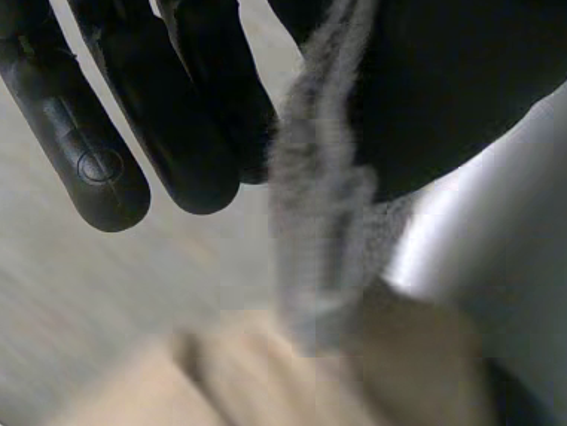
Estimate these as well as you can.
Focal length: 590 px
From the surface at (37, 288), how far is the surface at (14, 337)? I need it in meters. They're about 0.055 m apart.
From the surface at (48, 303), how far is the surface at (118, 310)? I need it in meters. They're about 0.068 m apart.
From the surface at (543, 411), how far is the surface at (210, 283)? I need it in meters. They're about 0.385 m apart.
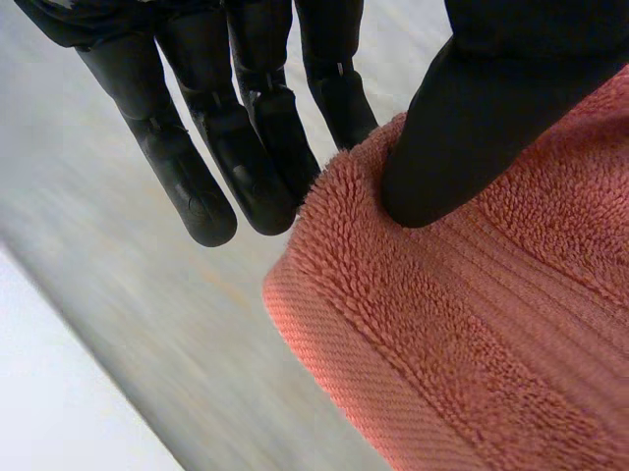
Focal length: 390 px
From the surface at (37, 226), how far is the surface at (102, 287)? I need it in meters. They're about 0.172 m apart.
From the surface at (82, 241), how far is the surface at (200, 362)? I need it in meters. They're about 0.289 m apart.
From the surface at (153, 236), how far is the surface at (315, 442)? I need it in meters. They're about 0.392 m apart.
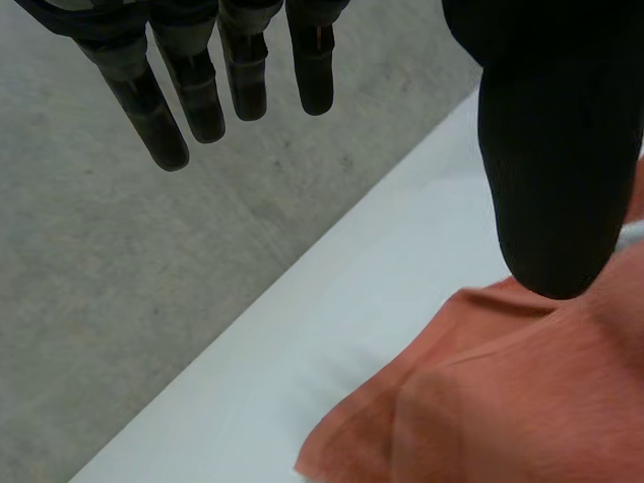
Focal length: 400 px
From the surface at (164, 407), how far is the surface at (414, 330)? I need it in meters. They're about 0.412 m apart.
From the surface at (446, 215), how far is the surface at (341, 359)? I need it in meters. They're about 0.224 m apart.
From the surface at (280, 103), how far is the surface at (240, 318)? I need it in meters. They're about 0.374 m apart.
